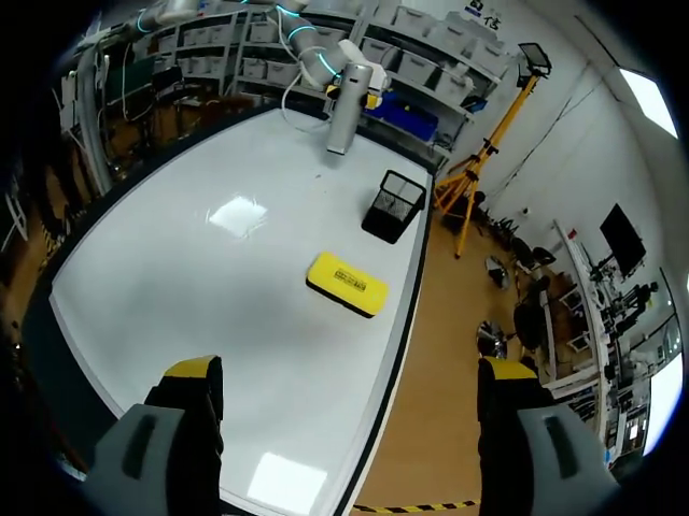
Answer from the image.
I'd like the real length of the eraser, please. approximately 11.4 centimeters
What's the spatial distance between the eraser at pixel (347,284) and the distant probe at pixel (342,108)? approximately 30.8 centimeters
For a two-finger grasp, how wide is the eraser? approximately 5.2 centimeters
